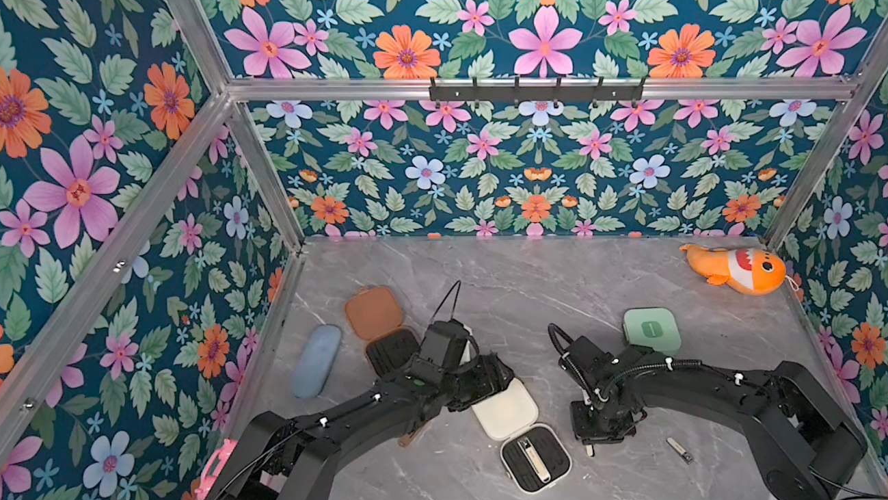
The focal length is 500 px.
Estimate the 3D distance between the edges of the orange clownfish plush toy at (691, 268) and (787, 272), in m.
0.190
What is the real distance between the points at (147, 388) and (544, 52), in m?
0.869
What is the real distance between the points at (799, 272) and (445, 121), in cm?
88.0
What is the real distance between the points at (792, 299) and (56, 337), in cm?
133.0
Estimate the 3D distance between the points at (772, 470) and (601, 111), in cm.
74.3
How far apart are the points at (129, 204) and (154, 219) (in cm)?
3.8
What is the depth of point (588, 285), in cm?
114.5
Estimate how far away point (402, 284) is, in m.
1.152
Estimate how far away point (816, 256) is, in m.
1.113
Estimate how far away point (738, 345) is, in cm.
104.6
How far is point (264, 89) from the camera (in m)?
0.942
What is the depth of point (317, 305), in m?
1.107
